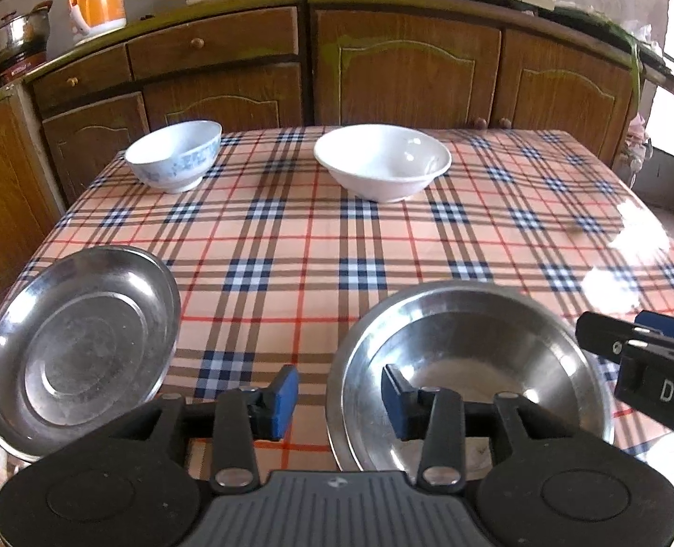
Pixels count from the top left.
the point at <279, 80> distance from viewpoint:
637 mm.
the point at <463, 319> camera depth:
225 mm.
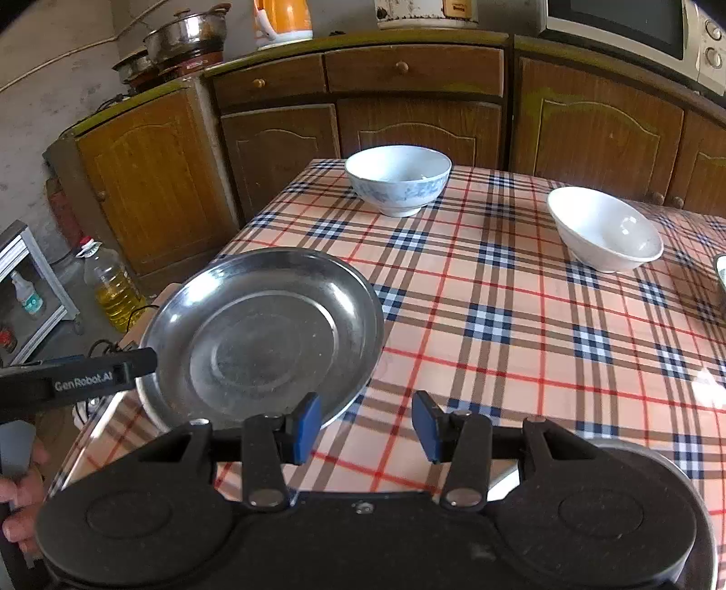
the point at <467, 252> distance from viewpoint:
350 mm.
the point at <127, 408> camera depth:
236 mm.
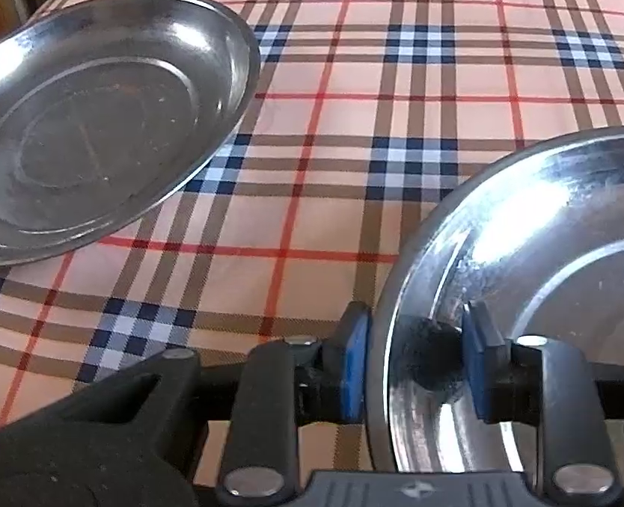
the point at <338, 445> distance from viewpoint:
175 mm.
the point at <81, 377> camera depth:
203 mm.
